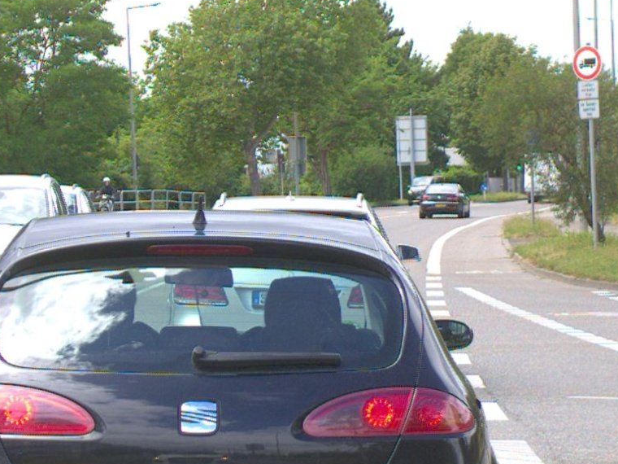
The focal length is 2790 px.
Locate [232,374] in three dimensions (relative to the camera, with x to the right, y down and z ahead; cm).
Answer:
(-22, 40, 784)

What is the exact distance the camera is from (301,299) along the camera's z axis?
8.83 meters

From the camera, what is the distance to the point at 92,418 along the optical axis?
722 centimetres

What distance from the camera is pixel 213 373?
770 centimetres

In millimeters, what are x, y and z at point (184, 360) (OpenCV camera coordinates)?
(-339, 349, 7641)

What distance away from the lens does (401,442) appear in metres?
7.39

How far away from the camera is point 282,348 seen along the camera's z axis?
880 cm

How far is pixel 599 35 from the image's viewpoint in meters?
57.7

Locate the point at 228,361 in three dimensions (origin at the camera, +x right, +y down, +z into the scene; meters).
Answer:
(-0.23, 0.36, 7.76)

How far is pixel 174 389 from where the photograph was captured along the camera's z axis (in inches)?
286

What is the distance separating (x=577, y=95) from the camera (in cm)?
5001

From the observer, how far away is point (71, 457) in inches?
284
